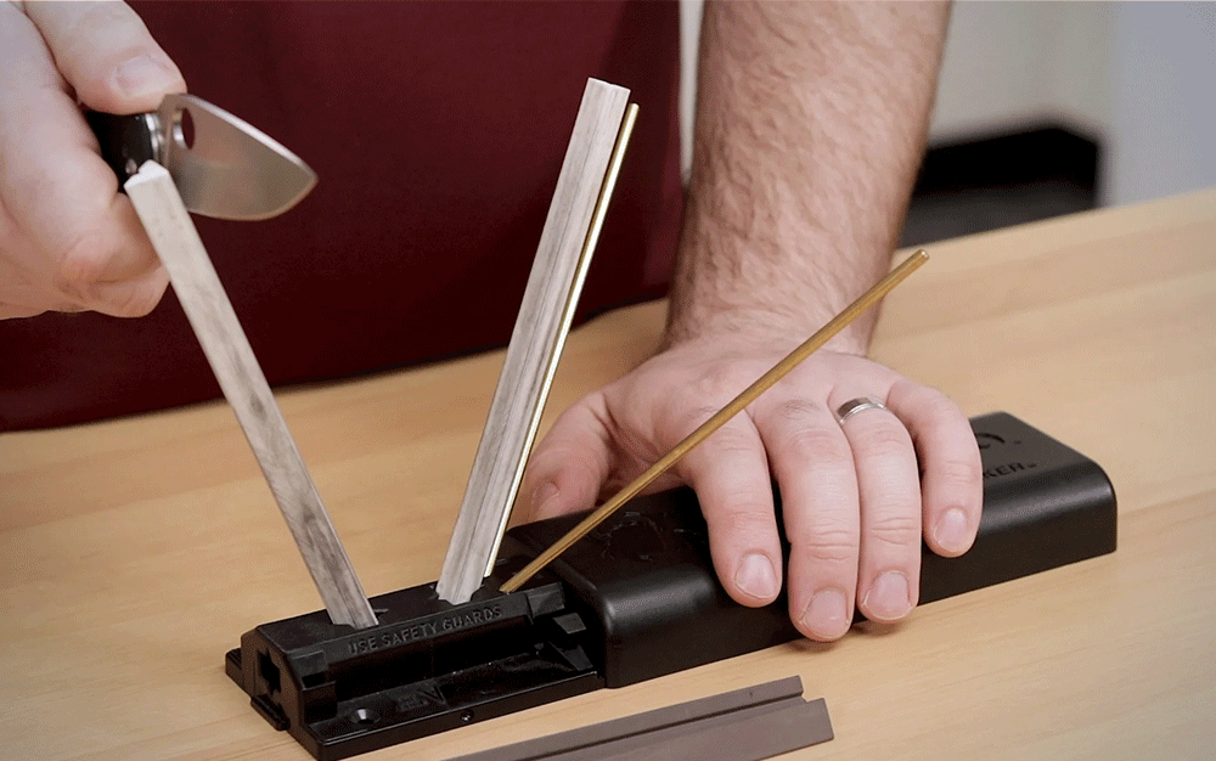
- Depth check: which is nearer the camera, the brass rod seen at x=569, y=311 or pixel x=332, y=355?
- The brass rod seen at x=569, y=311 is closer to the camera.
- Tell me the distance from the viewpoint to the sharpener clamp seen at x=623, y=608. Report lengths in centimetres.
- 66.7 centimetres from the camera.
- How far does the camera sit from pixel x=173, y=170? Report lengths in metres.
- It's 0.611 metres away.
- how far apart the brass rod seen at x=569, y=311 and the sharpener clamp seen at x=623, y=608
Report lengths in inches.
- 3.7 inches or so.
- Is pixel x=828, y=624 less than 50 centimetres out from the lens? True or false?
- False.
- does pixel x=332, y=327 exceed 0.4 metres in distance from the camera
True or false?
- True.
